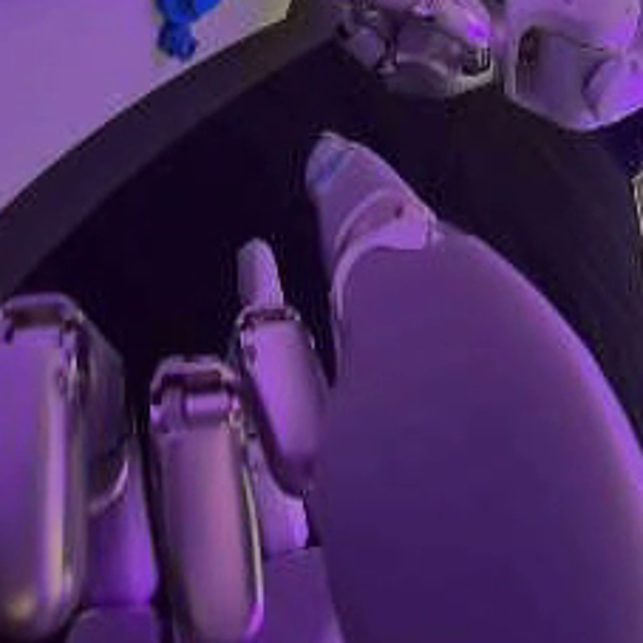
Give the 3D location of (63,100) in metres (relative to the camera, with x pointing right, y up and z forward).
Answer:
(-0.149, 0.099, 0.178)

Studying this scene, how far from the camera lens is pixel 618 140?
1702 millimetres

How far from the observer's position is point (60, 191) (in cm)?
23.5

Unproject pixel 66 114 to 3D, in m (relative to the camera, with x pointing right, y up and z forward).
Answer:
(-0.153, 0.096, 0.187)

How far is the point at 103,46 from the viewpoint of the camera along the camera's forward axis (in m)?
0.18

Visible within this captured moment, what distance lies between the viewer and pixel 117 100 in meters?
0.22

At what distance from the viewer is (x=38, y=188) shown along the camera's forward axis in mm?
208

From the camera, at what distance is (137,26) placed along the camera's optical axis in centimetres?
19.2

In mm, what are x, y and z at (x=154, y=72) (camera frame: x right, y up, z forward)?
(-121, 139, 237)

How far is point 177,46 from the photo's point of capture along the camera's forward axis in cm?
21.7

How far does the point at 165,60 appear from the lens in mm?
239

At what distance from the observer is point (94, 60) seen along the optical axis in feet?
0.59
